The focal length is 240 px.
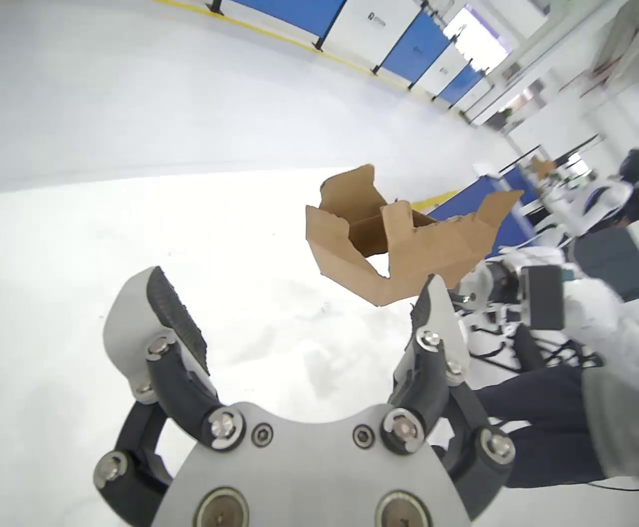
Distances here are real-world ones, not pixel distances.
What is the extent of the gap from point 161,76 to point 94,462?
1.95 metres

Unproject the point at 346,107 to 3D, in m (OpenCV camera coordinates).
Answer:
(0.403, -1.817, 2.634)

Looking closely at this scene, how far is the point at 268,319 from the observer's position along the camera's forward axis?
1.223ft

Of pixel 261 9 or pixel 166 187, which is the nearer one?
pixel 166 187

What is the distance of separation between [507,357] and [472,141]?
5.05 metres

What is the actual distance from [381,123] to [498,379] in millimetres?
3063

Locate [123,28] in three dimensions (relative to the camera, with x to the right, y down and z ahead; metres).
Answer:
(-1.226, -1.575, 1.383)

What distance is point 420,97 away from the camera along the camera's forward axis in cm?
471.7

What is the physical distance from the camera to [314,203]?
549mm

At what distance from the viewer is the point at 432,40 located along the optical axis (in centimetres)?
355.3

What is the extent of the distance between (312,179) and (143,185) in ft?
1.17

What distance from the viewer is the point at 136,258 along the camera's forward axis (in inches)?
12.10

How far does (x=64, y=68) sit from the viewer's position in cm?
106.0

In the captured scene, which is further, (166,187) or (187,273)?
(166,187)

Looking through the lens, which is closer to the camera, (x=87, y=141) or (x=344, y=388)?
(x=344, y=388)

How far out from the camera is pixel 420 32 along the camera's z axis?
3.34 metres

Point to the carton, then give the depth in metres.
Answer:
(399, 244), 0.187 metres

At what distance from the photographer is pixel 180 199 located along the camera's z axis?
0.38 m
